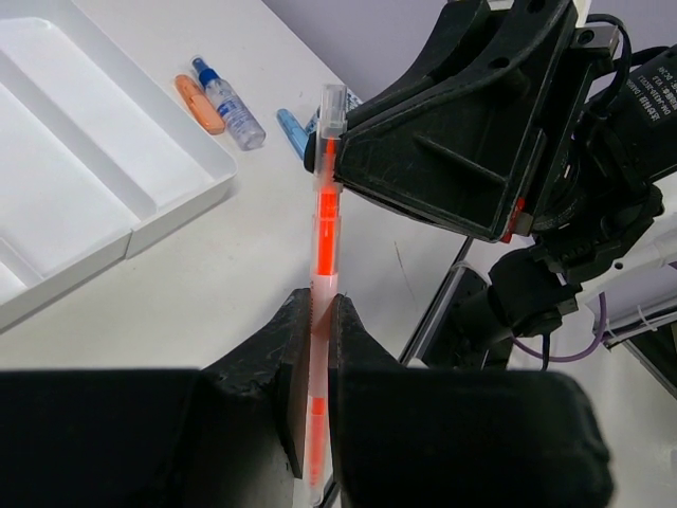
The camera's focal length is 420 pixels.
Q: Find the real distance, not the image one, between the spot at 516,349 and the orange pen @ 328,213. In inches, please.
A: Straight line: 20.7 inches.
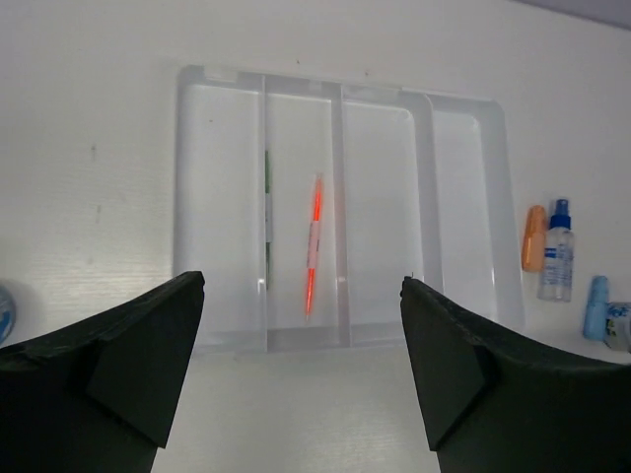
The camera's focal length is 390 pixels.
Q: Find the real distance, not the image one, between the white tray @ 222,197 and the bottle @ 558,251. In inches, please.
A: Straight line: 15.7 inches.
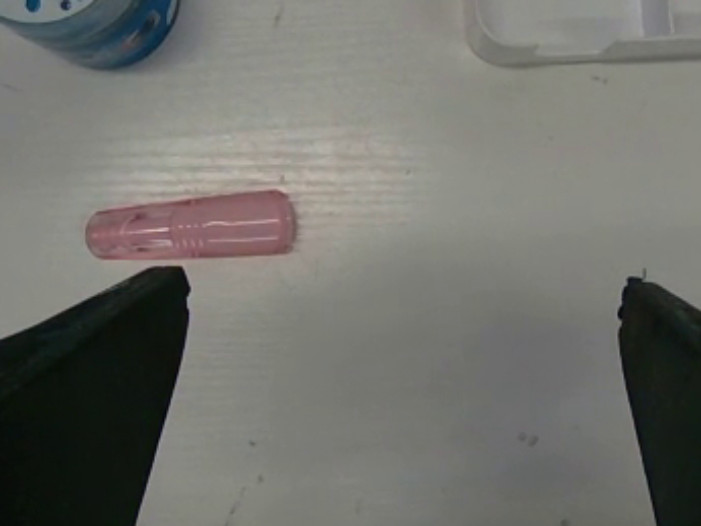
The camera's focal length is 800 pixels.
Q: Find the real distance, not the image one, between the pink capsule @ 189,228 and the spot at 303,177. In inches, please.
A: Straight line: 2.0 inches.
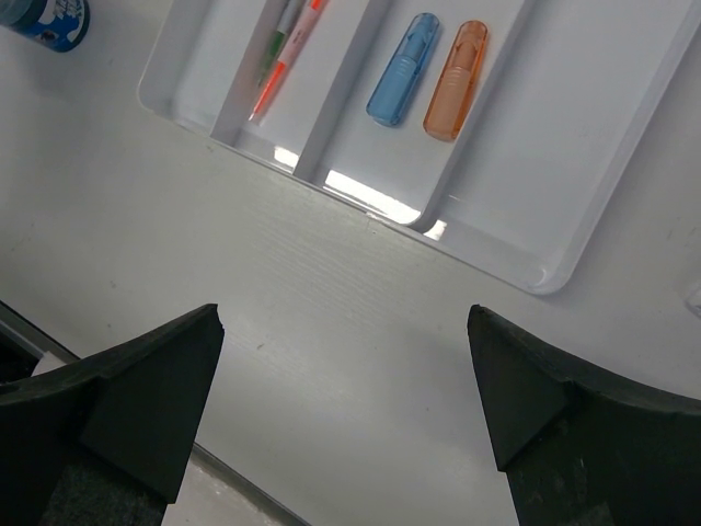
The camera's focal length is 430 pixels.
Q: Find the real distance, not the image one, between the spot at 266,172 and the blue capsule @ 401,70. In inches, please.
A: Straight line: 5.3 inches.
